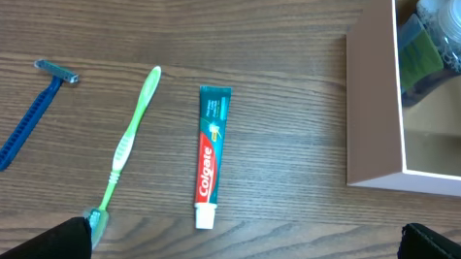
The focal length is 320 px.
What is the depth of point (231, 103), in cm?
34.3
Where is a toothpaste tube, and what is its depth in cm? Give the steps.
Position in the image: (214, 96)
Edge pixels: (209, 228), (216, 87)
Size in the image = √((216 − 209)² + (228 − 87)²) = 141 px
Real size ≈ 14.2 cm
Distance = focal length × real size ÷ size in the image = 320 × 14.2 ÷ 141 = 32.2 cm
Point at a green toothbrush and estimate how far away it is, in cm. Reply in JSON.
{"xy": [96, 214], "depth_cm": 29.1}
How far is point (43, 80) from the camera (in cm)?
32.8
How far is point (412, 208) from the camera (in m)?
0.33
